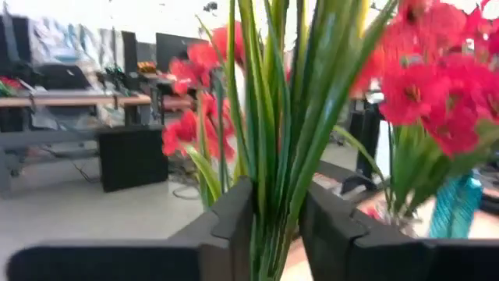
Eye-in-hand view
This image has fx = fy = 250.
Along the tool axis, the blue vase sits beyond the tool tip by twenty-four centimetres.
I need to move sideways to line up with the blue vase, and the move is thirty-one centimetres to the right.
